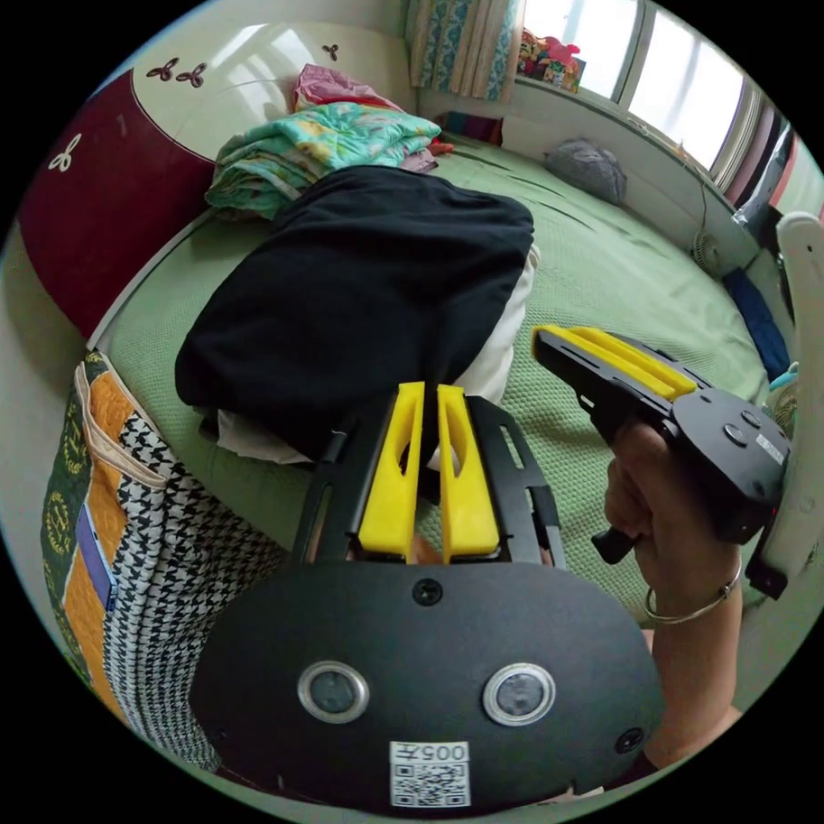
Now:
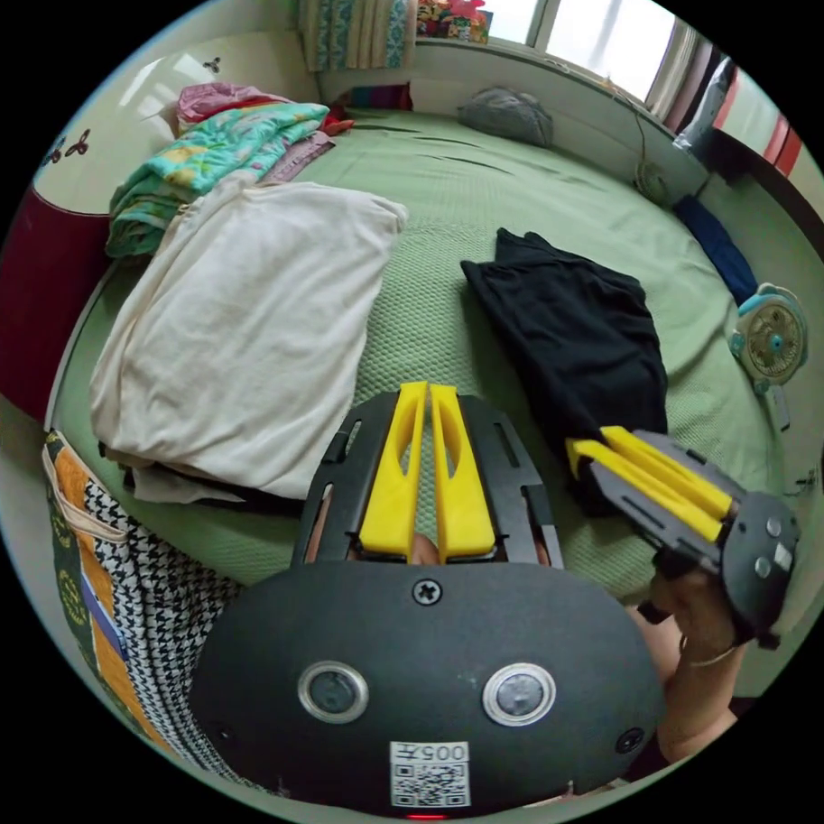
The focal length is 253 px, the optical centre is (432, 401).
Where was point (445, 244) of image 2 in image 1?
[545, 284]
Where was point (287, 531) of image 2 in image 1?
hidden
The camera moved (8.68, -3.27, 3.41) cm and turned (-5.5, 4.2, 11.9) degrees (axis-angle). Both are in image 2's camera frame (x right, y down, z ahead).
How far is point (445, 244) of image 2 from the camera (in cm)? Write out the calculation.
Match in image 1: (545, 284)
Lens distortion: too large to triangulate
Estimated depth ≈ 29.4 cm
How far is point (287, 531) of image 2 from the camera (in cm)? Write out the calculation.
Match in image 1: hidden, so can't triangulate
Estimated depth ≈ 18.2 cm
